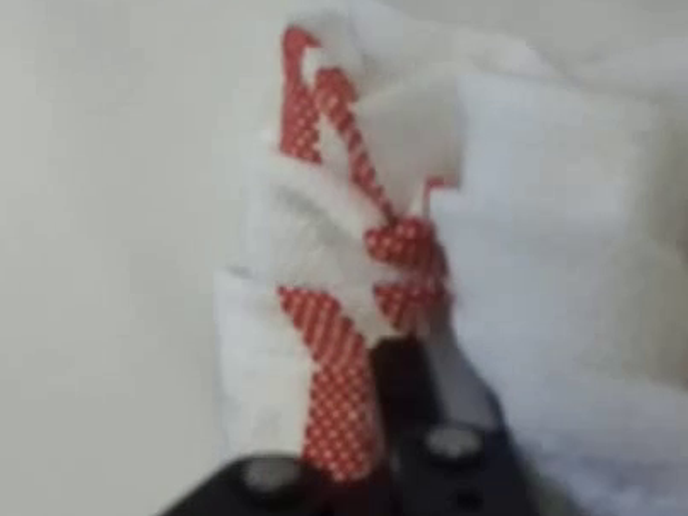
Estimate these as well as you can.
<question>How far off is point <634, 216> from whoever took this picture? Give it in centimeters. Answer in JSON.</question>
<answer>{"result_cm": 14.0}</answer>
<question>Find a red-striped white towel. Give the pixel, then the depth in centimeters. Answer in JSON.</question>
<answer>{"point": [576, 263], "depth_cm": 13.9}</answer>
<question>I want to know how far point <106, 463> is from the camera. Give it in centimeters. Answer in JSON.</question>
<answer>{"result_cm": 21.4}</answer>
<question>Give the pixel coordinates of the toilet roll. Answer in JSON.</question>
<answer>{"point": null}</answer>
